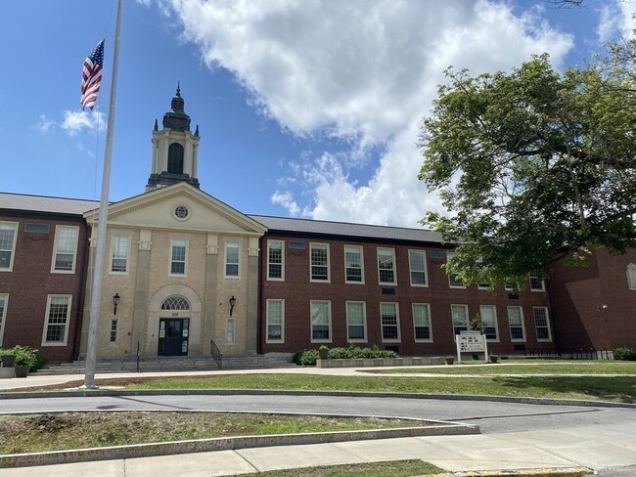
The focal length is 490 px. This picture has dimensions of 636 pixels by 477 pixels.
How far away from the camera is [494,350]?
1444 inches

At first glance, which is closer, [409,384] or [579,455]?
[579,455]

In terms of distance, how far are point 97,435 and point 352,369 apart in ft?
58.4

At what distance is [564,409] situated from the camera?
12.9 m

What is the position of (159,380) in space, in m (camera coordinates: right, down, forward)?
(-5.84, 5.23, 18.02)

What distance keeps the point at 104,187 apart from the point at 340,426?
1221cm

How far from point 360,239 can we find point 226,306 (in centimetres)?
1071

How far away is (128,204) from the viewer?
1172 inches

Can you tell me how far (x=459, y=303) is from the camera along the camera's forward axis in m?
36.7

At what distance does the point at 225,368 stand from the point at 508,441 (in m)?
20.6

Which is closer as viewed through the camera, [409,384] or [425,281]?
[409,384]

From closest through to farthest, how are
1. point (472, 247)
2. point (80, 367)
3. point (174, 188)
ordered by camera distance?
point (472, 247) < point (80, 367) < point (174, 188)

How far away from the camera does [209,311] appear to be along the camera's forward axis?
3011 cm

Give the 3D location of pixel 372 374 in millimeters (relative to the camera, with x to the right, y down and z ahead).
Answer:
(2260, 5682, 20406)

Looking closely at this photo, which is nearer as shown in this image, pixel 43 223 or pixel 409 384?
pixel 409 384

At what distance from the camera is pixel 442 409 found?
41.0 ft

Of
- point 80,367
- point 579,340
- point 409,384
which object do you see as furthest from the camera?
point 579,340

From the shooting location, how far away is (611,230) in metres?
19.6

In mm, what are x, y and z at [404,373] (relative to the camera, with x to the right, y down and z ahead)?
(3723, 5827, 21078)

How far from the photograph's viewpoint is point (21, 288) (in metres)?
27.5

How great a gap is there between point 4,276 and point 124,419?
23.2 metres

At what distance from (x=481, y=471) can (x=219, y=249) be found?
86.4 feet

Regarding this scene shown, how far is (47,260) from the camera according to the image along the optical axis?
28.3 meters
